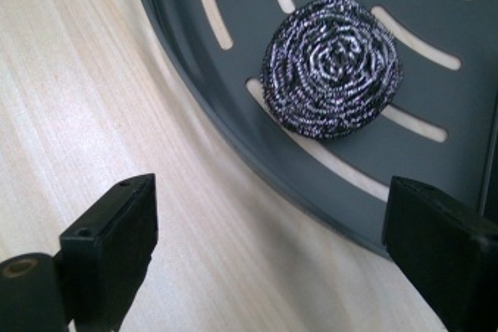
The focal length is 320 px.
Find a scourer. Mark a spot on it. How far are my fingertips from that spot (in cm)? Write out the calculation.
Where the fingertips would meet: at (263, 193), depth ≈ 11.2 cm
Scourer: at (331, 63), depth ≈ 13.2 cm
Ahead = object depth − fingertip depth = 13.2 − 11.2 = 2.0 cm
Right of the fingertips ≈ 3.0 cm
Down from the fingertips ≈ -5.2 cm
Total distance = √(ahead² + right² + down²) = √(2.0² + 3.0² + (-5.2)²) = 6.3 cm
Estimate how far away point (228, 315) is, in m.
0.16
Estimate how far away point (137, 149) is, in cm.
17.3
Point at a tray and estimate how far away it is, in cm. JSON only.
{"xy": [251, 22], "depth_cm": 17.5}
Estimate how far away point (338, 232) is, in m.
0.16
